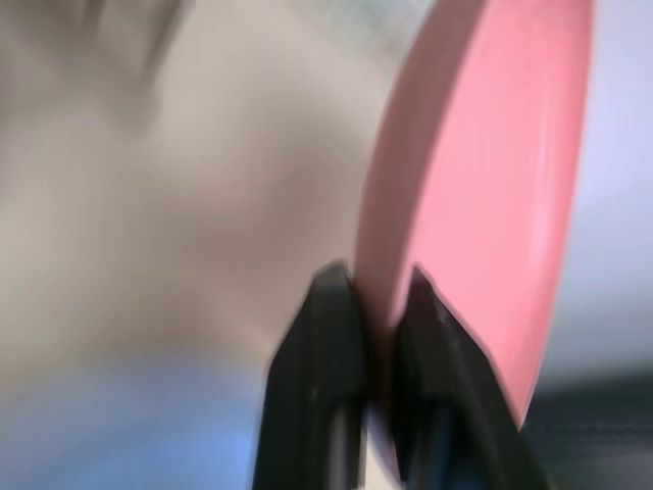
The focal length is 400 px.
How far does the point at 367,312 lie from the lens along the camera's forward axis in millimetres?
71

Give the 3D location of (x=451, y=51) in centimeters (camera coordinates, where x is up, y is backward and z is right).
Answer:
(3.3, -6.8, 2.2)

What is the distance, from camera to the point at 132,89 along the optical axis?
0.645 feet

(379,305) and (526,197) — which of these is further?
(526,197)

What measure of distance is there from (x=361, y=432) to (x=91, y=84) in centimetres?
19.3

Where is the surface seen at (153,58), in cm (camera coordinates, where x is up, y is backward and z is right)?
(9.7, -20.9, -8.8)

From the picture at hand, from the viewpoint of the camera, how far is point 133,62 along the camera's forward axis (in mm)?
200

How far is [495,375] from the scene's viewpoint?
64 millimetres

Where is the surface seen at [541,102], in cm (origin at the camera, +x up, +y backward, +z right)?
(6.3, -17.8, 9.8)

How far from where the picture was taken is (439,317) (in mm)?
66

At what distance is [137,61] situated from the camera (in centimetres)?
20.2

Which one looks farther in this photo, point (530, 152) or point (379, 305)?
point (530, 152)

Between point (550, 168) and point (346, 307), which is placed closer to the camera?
point (346, 307)

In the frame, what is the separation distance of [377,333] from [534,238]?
0.170 metres

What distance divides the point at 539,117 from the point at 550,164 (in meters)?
0.030

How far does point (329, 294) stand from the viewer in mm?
71

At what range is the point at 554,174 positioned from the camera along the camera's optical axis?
0.667ft

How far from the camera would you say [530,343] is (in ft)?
0.695

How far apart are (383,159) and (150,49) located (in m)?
0.190
